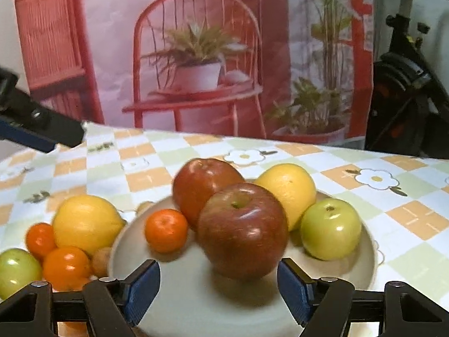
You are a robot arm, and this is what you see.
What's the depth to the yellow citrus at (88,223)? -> ~23.2 cm
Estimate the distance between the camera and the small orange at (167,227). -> ~24.0 cm
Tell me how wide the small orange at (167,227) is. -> ~3.5 cm
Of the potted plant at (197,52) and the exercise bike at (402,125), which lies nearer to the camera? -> the potted plant
